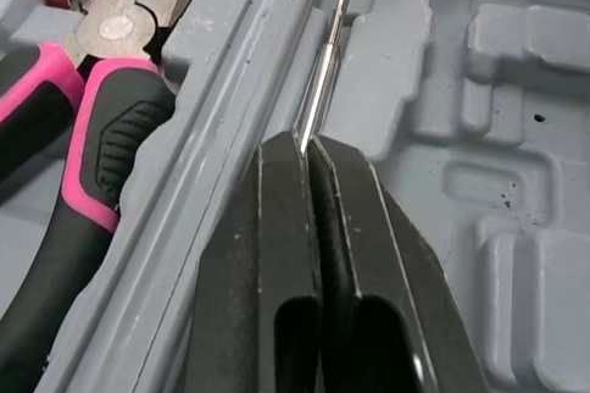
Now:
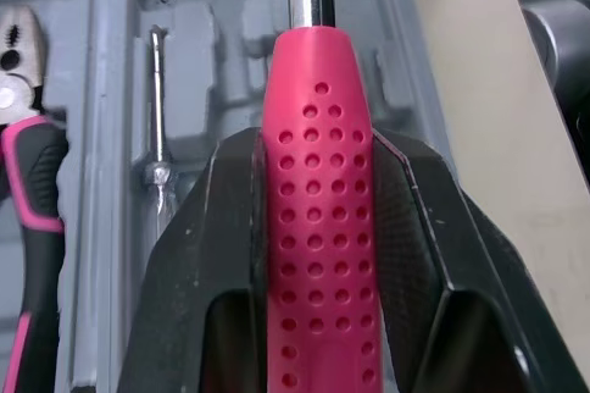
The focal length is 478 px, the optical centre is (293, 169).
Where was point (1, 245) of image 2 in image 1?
[22, 219]
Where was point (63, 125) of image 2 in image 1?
[177, 85]
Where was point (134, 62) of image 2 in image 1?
[304, 35]
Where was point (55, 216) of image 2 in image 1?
[112, 202]
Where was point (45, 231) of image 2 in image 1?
[88, 219]
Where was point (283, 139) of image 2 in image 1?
moved
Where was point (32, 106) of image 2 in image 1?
[146, 48]
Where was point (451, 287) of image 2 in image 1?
on the gripper
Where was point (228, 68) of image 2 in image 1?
[429, 88]
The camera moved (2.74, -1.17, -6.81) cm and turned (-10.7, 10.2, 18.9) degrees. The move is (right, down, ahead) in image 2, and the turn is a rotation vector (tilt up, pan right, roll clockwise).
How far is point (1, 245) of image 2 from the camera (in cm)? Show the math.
Same point in image 1: (22, 219)
Lens distortion: small
Corrected for the turn = (22, 219) rotated by (10.7, -10.2, -18.9) degrees = (-75, 240)
Shift in x = -75 - 1 = -76 px
Pixels from centre = -75 - 293 = -368 px
Depth = (focal length * move right - pixels from centre * move ahead) / shift = (478 * 2.74 - (-368) * (-6.81)) / (-76) = (1309.72 - 2506.08) / (-76) = -1196.36 / (-76) = 15.7 cm
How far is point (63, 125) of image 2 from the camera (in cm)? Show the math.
Same point in image 1: (177, 85)
Lens distortion: small
Corrected for the turn = (177, 85) rotated by (10.7, -10.2, -18.9) degrees = (35, 44)
Shift in y = 44 - 125 = -81 px
Pixels from centre = 44 - 169 = -125 px
Depth = (focal length * move down - pixels from centre * move ahead) / shift = (478 * (-1.17) - (-125) * (-6.81)) / (-81) = (-559.26 - 851.25) / (-81) = -1410.51 / (-81) = 17.4 cm
